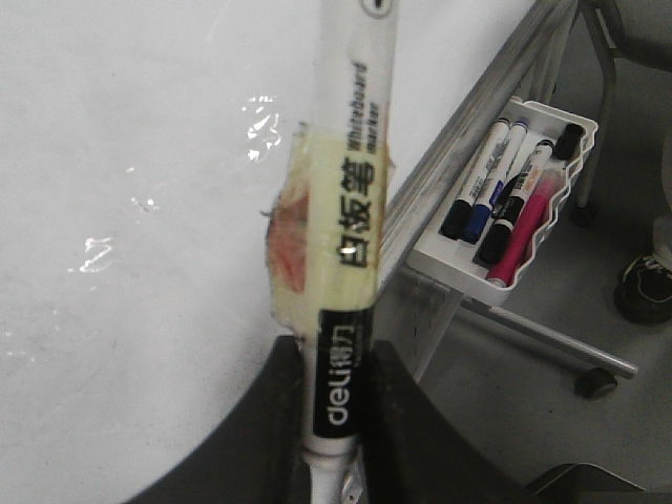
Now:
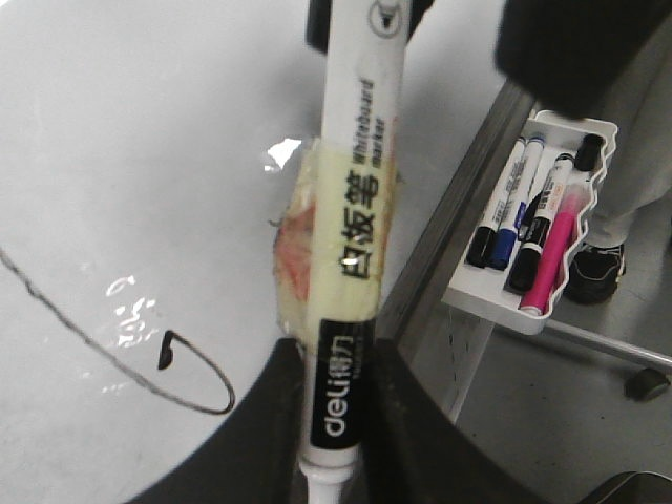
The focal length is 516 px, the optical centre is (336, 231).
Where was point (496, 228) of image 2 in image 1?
[472, 203]
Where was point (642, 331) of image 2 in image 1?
[597, 332]
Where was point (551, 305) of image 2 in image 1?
[516, 278]
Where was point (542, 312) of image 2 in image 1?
[506, 284]
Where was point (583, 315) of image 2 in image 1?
[543, 312]
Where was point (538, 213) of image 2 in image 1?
[513, 193]
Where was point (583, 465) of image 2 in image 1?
[528, 454]
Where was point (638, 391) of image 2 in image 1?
[587, 388]
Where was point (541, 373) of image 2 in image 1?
[497, 363]
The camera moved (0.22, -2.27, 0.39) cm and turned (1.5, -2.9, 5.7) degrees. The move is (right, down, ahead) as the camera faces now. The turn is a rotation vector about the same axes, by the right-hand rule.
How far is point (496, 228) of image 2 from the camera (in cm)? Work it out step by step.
In image 1: (472, 203)
Lens distortion: small
Without the rotation = (472, 203) rotated by (-1.5, 2.9, -5.7) degrees = (497, 201)
Parallax in y = 201 - 228 = -27 px
Pixels from centre = 201 - 231 = -30 px
Depth = (focal length · move down - pixels from centre · move ahead) / parallax = (516 · (-2.27) - (-30) · 0.39) / (-27) = (-1171.32 - (-11.7)) / (-27) = -1159.62 / (-27) = 42.9 cm
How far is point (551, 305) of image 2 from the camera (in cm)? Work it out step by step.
In image 1: (516, 278)
Lens distortion: small
Without the rotation = (516, 278) rotated by (-1.5, 2.9, -5.7) degrees = (551, 273)
Parallax in y = 273 - 305 = -32 px
Pixels from centre = 273 - 231 = 42 px
Depth = (focal length · move down - pixels from centre · move ahead) / parallax = (516 · (-2.27) - 42 · 0.39) / (-32) = (-1171.32 - 16.38) / (-32) = -1187.7 / (-32) = 37.1 cm
